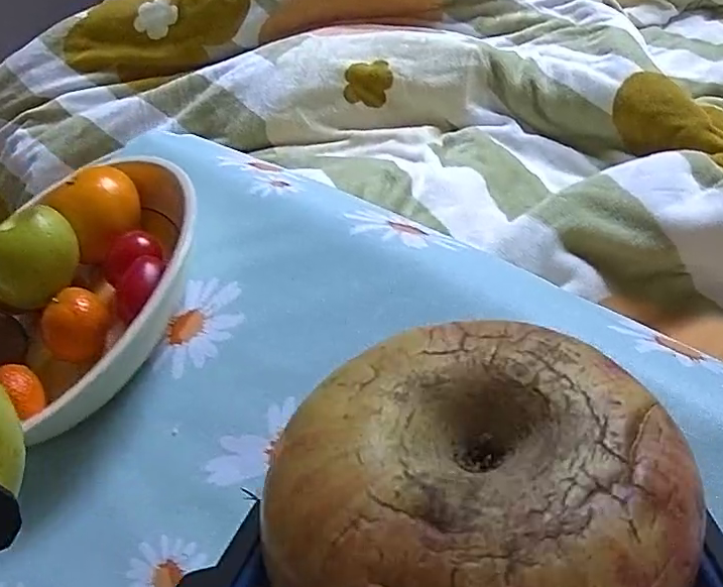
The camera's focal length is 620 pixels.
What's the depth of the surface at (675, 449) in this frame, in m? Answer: About 0.080 m
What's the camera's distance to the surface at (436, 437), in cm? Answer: About 8.6 cm
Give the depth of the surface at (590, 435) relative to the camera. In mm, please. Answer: About 79 mm
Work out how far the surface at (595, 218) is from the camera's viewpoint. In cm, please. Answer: About 41.6 cm
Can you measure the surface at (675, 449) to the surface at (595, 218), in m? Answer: About 0.365 m
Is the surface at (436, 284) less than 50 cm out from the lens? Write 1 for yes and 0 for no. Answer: 1
